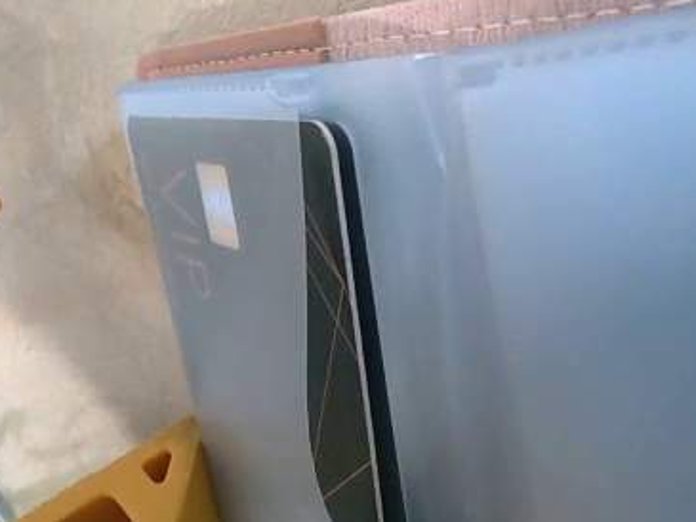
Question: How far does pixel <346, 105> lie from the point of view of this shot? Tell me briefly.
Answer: Estimated at 7.9 cm.

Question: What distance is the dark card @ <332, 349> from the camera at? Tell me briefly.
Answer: Looks like 8.8 cm.

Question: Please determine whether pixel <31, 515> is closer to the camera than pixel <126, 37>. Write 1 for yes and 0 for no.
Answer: 1

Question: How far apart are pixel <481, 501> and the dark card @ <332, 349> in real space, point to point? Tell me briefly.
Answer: 2.4 cm

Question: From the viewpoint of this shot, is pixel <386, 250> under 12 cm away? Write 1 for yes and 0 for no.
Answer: 1

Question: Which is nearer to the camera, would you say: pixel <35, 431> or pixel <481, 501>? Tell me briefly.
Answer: Pixel <481, 501> is nearer.

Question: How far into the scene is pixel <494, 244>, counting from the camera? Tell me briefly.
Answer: The depth is 6.9 cm.

